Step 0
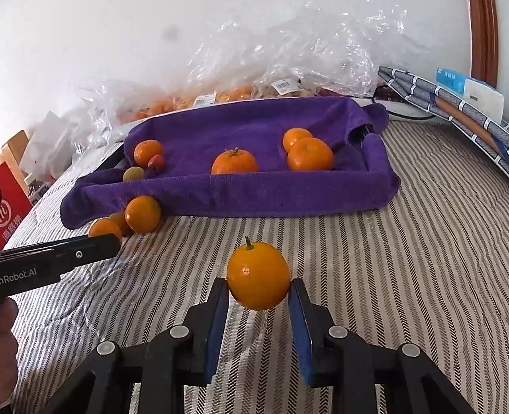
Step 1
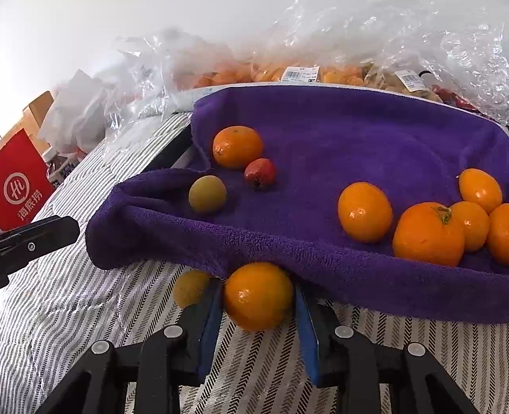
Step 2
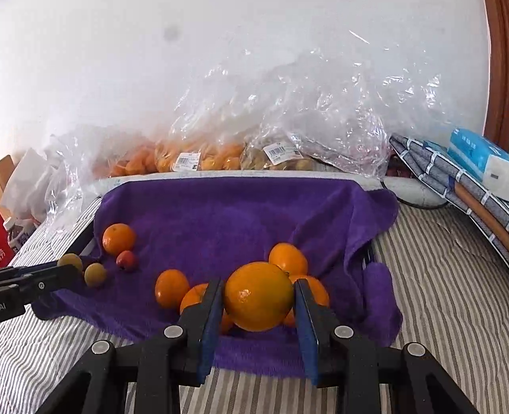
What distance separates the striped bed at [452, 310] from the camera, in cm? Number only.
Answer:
15.1
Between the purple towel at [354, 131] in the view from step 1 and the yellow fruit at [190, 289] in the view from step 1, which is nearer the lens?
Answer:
yellow fruit
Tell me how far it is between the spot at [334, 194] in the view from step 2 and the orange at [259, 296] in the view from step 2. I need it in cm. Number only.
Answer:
19.7
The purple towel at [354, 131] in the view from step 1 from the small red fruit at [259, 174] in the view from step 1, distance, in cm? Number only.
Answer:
11.7
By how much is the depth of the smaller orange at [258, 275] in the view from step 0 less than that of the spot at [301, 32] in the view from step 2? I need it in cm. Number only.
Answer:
23.8
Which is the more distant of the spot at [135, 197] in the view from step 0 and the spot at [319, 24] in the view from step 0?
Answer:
spot at [319, 24] in the view from step 0
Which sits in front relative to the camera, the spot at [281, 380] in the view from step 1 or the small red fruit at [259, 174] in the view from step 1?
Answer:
spot at [281, 380] in the view from step 1
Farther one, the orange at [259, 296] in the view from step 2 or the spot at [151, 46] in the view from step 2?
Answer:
spot at [151, 46] in the view from step 2
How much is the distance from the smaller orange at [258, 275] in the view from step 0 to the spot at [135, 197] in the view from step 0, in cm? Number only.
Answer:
16.8
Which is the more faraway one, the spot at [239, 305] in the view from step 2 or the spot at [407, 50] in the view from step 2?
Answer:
spot at [407, 50] in the view from step 2
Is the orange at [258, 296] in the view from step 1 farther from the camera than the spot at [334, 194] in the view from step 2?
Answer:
No
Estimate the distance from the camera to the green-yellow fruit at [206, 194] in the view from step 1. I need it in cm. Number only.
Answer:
16.3
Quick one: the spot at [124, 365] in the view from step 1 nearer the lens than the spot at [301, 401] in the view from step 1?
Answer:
Yes
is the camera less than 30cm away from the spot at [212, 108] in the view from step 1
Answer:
Yes
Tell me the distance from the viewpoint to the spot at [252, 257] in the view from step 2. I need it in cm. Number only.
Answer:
23.1
